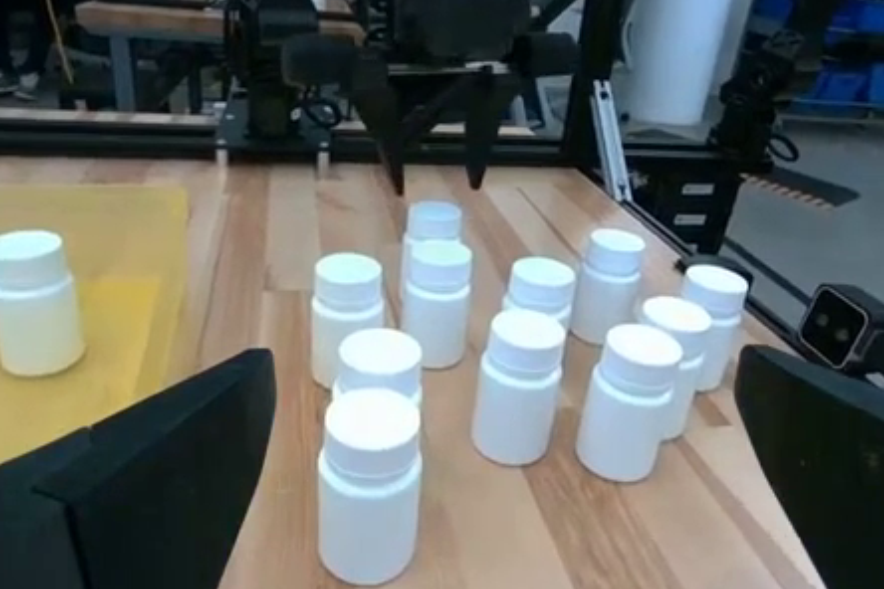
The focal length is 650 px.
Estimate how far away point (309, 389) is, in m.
0.363
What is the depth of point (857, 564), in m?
0.080
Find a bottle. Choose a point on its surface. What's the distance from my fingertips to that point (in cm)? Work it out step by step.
Where the fingertips would meet: pixel (514, 377), depth: about 11.0 cm
Bottle: pixel (367, 460), depth: about 22.7 cm
Forward = object depth - fingertip depth = 22.7 - 11.0 = 11.7 cm
Right of the fingertips: about -4.1 cm
Down from the fingertips: about 5.0 cm
Distance = sqrt(forward^2 + right^2 + down^2) = sqrt(11.7^2 + (-4.1)^2 + 5.0^2) = 13.4 cm
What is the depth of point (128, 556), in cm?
6.8
